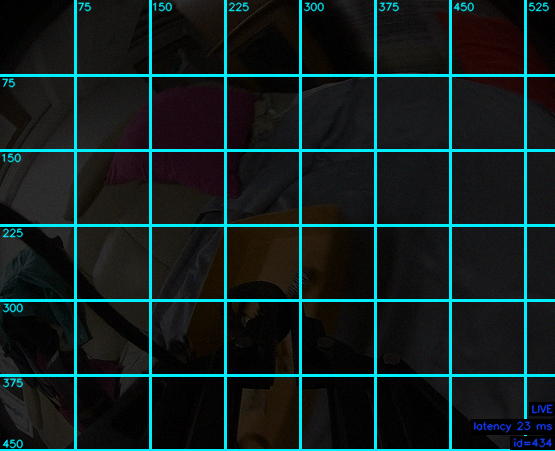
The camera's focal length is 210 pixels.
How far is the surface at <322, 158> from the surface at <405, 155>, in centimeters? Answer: 18.5
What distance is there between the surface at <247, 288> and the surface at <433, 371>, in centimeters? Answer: 19.2
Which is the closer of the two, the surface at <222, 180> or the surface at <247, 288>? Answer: surface at <247, 288>
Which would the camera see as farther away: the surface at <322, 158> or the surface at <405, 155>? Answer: surface at <322, 158>
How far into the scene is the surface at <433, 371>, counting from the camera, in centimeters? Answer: 13.7
